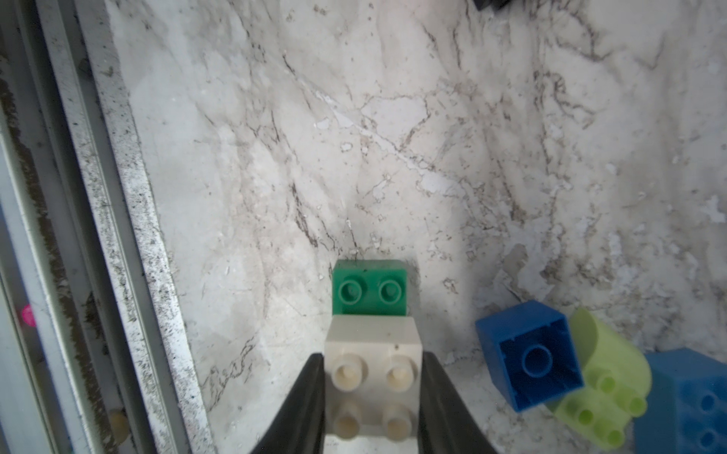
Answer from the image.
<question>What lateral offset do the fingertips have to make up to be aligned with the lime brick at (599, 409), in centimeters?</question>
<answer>Right: 10.2 cm.</answer>
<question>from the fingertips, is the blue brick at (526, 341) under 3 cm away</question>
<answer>No.</answer>
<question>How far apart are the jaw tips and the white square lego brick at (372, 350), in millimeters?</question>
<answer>Roughly 20 mm.</answer>
